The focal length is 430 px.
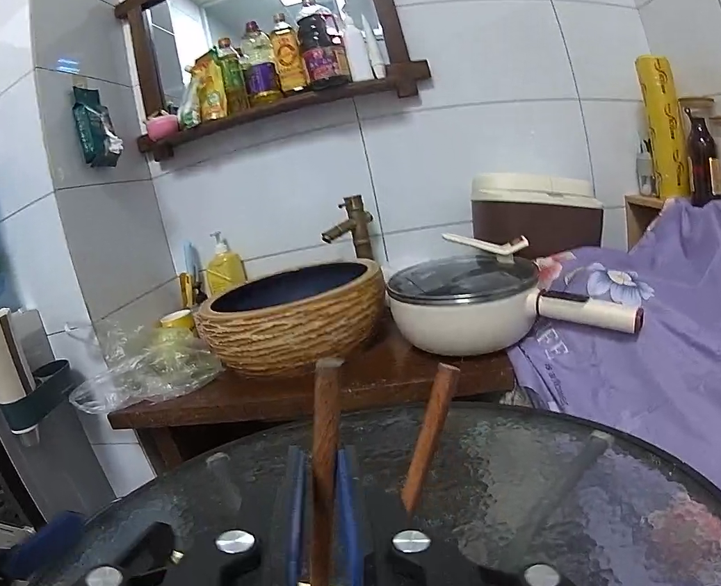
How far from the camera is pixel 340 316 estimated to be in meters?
0.74

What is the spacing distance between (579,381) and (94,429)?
40.55 inches

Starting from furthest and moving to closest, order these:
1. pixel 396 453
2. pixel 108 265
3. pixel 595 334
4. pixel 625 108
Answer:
pixel 625 108
pixel 108 265
pixel 595 334
pixel 396 453

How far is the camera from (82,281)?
76.2 cm

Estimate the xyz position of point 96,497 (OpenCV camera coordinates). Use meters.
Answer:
(-0.654, 0.497, 0.829)

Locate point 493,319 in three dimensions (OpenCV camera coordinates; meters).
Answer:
(0.213, 0.038, 0.658)

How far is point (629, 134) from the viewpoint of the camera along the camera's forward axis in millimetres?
955

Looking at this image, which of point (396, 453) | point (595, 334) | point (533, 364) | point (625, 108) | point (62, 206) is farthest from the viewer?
point (625, 108)

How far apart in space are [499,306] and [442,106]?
1.956ft

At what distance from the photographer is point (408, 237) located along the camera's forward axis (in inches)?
42.81

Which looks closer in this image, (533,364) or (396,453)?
(396,453)

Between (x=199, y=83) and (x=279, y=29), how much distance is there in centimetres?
24.0

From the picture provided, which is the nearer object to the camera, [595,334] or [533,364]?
[595,334]

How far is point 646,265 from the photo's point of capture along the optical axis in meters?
0.74

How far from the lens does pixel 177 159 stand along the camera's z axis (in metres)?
1.07

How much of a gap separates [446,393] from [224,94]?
3.307 ft

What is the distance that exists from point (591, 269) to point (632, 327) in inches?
5.94

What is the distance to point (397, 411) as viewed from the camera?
1.968 feet

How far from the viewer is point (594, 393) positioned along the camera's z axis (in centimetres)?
58.1

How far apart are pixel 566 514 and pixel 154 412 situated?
0.73 m

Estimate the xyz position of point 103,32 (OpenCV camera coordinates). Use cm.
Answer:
(-67.7, -76.2, 87.0)

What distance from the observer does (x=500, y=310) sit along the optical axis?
25.75 inches
